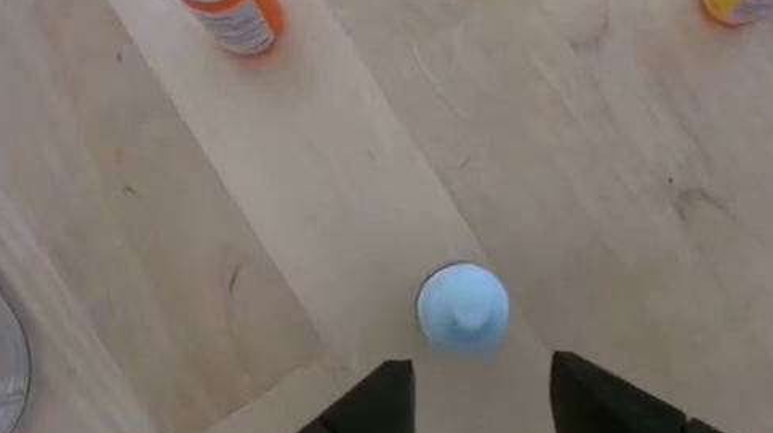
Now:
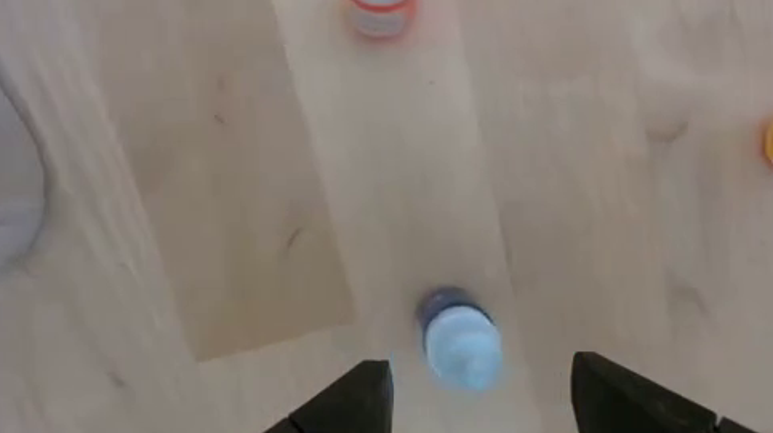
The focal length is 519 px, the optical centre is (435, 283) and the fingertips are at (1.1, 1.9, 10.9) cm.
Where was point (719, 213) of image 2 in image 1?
[689, 95]
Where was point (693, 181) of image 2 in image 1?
[643, 72]
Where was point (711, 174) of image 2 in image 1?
[660, 58]
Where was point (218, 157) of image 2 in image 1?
[137, 227]
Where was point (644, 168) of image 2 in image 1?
[583, 82]
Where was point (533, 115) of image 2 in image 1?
[440, 68]
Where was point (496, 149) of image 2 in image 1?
[415, 118]
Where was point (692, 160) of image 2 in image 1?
[631, 52]
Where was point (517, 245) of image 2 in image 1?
[477, 212]
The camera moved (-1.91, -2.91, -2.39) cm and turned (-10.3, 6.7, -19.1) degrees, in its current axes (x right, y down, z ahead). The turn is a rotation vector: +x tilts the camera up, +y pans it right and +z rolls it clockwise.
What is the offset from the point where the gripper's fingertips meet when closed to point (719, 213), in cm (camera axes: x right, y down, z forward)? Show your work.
Match in image 1: (689, 95)
Lens distortion: small
Without the rotation = (689, 95) rotated by (10.3, -6.7, 19.1) degrees = (695, 86)
Disparity in y = 86 - 213 = -127 px
Pixels from centre = 86 - 283 = -197 px
Depth = (focal length * move down - pixels from centre * move ahead) / disparity = (519 * (-2.91) - (-197) * (-2.39)) / (-127) = (-1510.29 - 470.83) / (-127) = -1981.12 / (-127) = 15.6 cm
Right of the camera = (x - centre x) * depth / focal length = (719 - 435) * 15.6 / 519 = 8.5 cm
Down from the camera = (y - centre y) * depth / focal length = (213 - 283) * 15.6 / 519 = -2.1 cm
From the fingertips = (right, down, depth) - fingertips = (8.5, -2.1, 15.6) - (1.1, 1.9, 10.9) = (7.4, -4.0, 4.7) cm
Between the fingers? no
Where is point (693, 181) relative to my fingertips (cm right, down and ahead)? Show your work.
Match in image 1: (643, 72)
Lens distortion: small
Without the rotation = (643, 72) rotated by (10.3, -6.7, 19.1) degrees = (664, 45)
Disparity in y = 45 - 181 = -136 px
Pixels from centre = 45 - 283 = -238 px
Depth = (focal length * move down - pixels from centre * move ahead) / disparity = (519 * (-2.91) - (-238) * (-2.39)) / (-136) = (-1510.29 - 568.82) / (-136) = -2079.11 / (-136) = 15.3 cm
Right of the camera = (x - centre x) * depth / focal length = (693 - 435) * 15.3 / 519 = 7.6 cm
Down from the camera = (y - centre y) * depth / focal length = (181 - 283) * 15.3 / 519 = -3.0 cm
From the fingertips = (right, down, depth) - fingertips = (7.6, -3.0, 15.3) - (1.1, 1.9, 10.9) = (6.5, -4.9, 4.4) cm
Between the fingers? no
